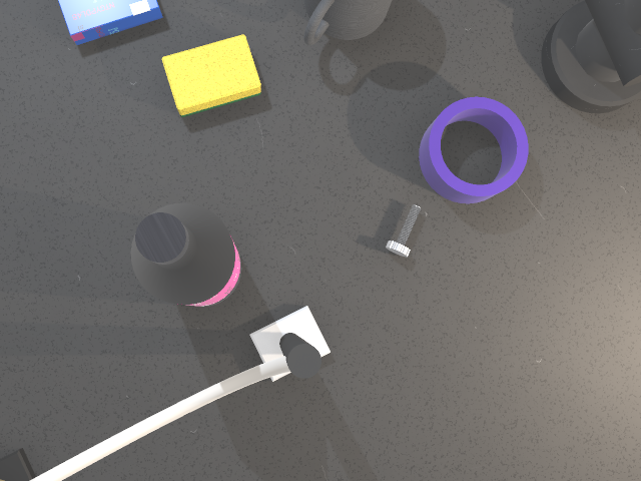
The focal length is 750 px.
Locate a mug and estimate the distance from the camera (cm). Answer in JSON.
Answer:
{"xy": [344, 18], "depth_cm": 72.2}

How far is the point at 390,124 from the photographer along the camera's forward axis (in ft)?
2.53

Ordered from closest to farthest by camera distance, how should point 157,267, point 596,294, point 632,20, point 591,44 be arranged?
point 157,267 < point 632,20 < point 591,44 < point 596,294

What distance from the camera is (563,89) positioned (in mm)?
763

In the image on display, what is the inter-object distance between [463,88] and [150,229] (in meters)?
0.45

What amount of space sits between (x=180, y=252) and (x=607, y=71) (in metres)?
0.49

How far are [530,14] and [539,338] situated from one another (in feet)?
1.12

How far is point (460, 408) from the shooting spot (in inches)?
29.42

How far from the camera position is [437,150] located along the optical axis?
2.369 feet

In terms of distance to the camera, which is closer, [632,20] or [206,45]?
[632,20]

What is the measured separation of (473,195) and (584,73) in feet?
0.58

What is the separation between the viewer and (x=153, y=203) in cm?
74.5

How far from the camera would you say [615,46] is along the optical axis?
0.67 m

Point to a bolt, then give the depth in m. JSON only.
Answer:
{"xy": [404, 233], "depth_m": 0.744}

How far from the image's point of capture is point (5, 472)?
2.284ft

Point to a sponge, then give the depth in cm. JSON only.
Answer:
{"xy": [212, 75], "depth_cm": 73.1}

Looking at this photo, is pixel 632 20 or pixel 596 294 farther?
pixel 596 294

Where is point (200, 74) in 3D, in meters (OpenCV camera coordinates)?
(-0.117, -0.162, 0.730)

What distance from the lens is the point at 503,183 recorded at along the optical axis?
2.373 feet

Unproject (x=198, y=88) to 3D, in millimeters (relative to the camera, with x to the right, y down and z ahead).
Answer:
(-119, -148, 729)
